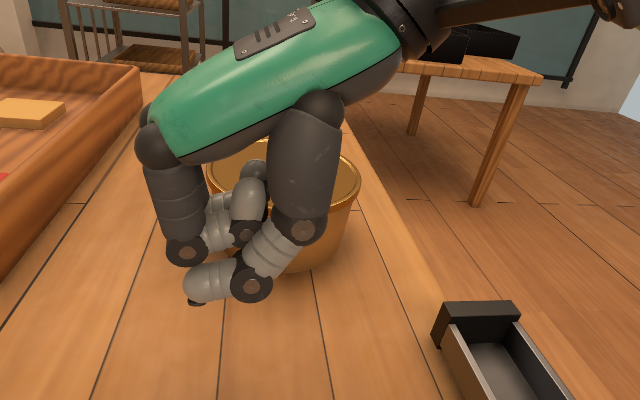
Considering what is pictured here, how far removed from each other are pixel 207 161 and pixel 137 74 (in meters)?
0.674

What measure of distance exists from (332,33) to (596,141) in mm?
4216

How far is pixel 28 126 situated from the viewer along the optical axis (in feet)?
1.969

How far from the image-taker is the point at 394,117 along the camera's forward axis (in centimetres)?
335.7

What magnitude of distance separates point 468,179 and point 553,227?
0.569 meters

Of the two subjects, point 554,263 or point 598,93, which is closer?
point 554,263

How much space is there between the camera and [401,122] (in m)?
3.262

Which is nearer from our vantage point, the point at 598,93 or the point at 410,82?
the point at 410,82

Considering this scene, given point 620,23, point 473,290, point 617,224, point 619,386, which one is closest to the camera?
point 620,23

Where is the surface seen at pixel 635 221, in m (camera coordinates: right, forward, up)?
(1.853, 2.240, -0.126)

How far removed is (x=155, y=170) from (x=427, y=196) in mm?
2123

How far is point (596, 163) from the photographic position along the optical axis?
300.2cm

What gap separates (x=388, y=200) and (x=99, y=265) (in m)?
0.388

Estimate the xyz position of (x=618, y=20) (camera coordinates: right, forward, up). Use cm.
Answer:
(8.7, 11.2, 5.3)

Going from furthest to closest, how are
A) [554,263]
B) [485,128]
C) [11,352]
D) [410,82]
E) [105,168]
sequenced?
[410,82]
[485,128]
[554,263]
[105,168]
[11,352]

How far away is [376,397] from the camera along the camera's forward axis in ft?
1.006

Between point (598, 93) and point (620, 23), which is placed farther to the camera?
point (598, 93)

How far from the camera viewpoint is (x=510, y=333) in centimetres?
34.9

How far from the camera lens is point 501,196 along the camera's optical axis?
2.299 meters

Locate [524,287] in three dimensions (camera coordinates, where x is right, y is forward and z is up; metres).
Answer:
(0.858, 1.600, -0.367)

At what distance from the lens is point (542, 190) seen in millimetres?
2446

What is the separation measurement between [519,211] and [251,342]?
218.5cm

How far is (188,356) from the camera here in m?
0.317
